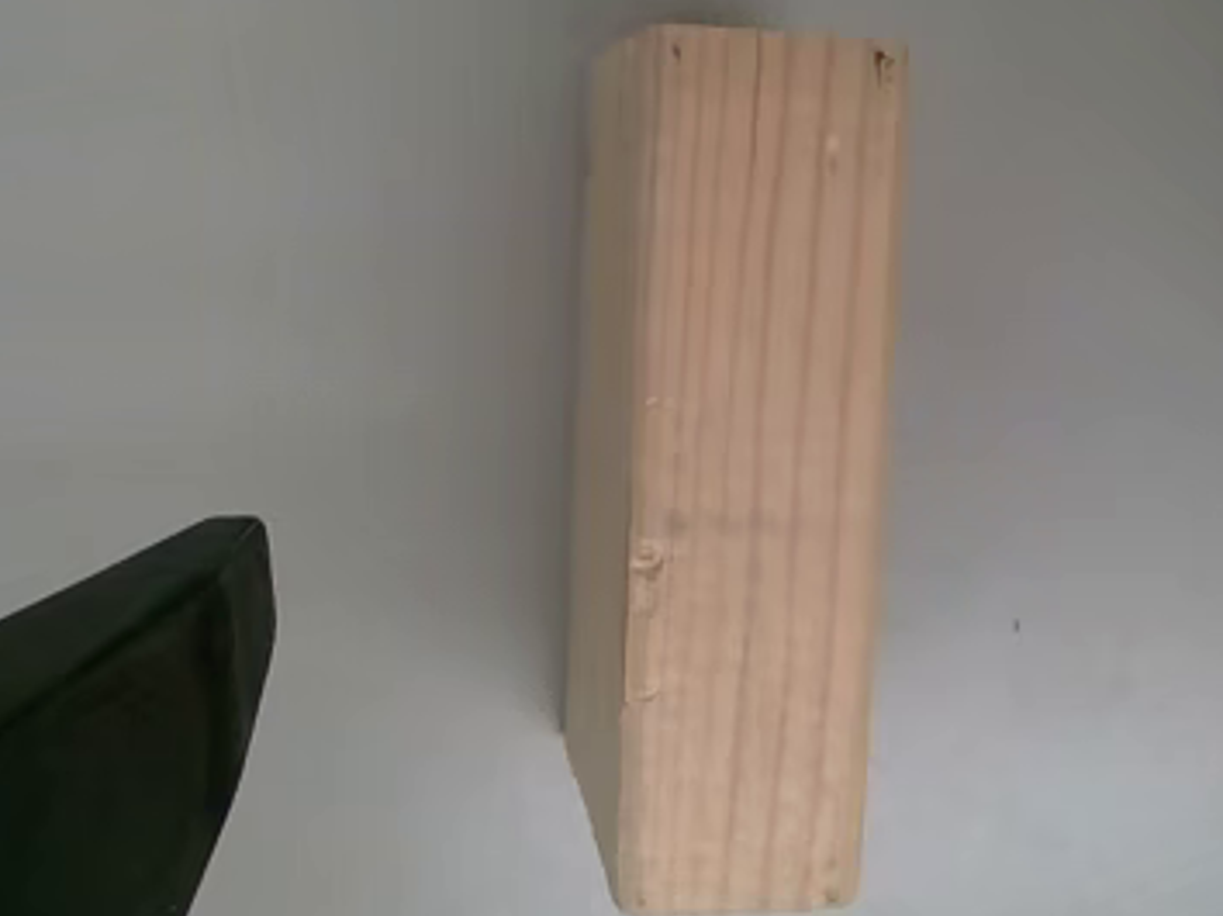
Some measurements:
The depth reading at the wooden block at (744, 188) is one hundred eighty-two millimetres.
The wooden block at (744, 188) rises sixty-four millimetres from the table.
